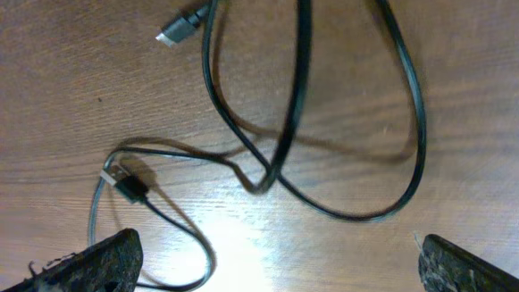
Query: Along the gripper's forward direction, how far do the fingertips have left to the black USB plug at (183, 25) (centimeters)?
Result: 7.7 centimeters
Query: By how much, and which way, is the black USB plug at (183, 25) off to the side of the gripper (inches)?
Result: left: 1.9 inches
